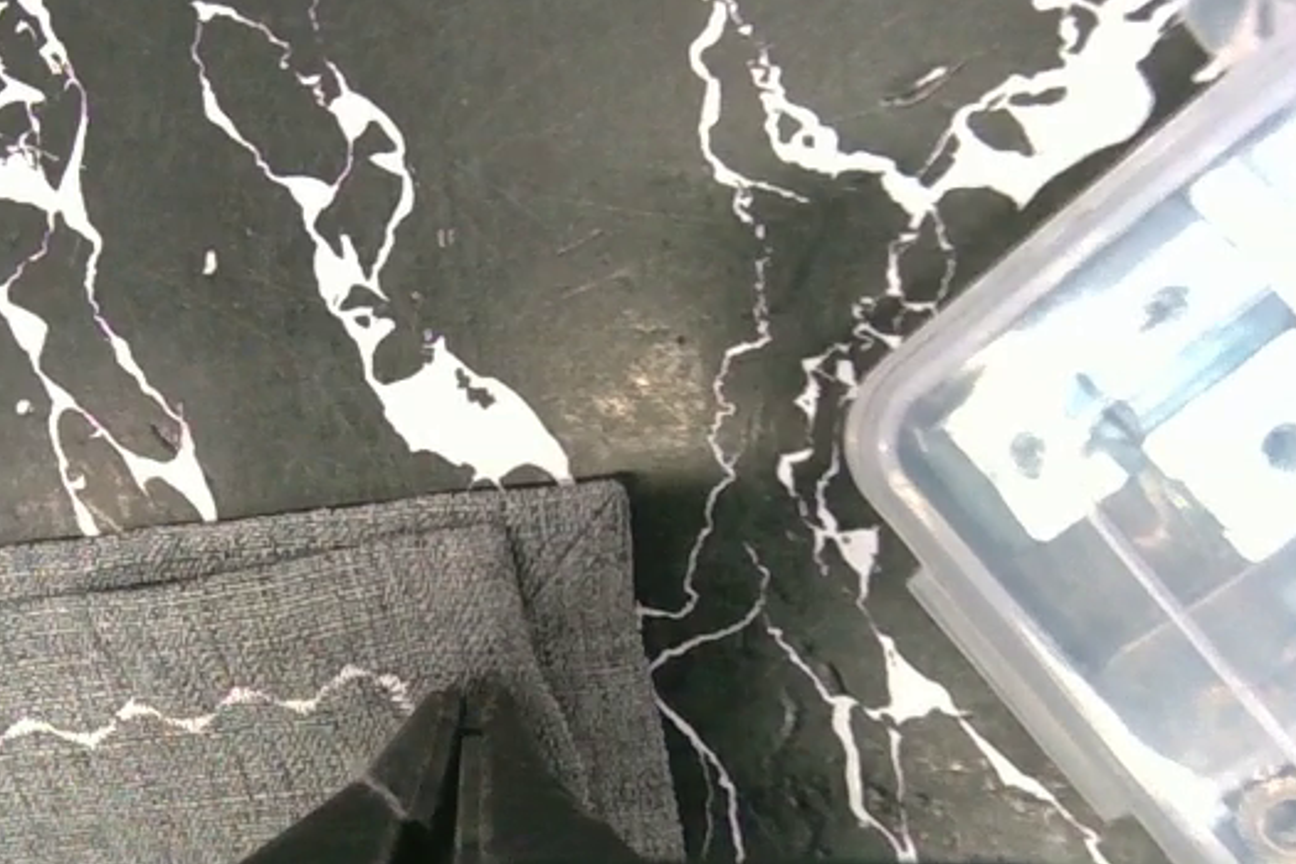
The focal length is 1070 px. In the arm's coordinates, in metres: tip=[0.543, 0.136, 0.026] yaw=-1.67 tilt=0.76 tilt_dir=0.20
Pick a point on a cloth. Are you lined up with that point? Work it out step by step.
Cloth: at (58, 714)
Where the gripper would land if lowered straight down: (473, 702)
Offset right in the picture: about -0.070 m
Offset up in the picture: about -0.006 m
Picture right, in the arm's axes = (cos(yaw), sin(yaw)) = (cos(-1.67), sin(-1.67)) = (-0.099, -0.995)
Picture up, in the arm's axes = (-sin(yaw), cos(yaw)) = (0.995, -0.099)
Move = offset right * picture right + offset up * picture up = -0.070 * (-0.099, -0.995) + (-0.006) * (0.995, -0.099) = (0.001, 0.070) m
Target = tip + move = (0.543, 0.136) + (0.001, 0.070) = (0.544, 0.206) m
Distance to move = sqrt(0.001^2 + 0.070^2) = 0.070 m
Lined up (within 0.02 m)? 0.070 >= 0.02, so no
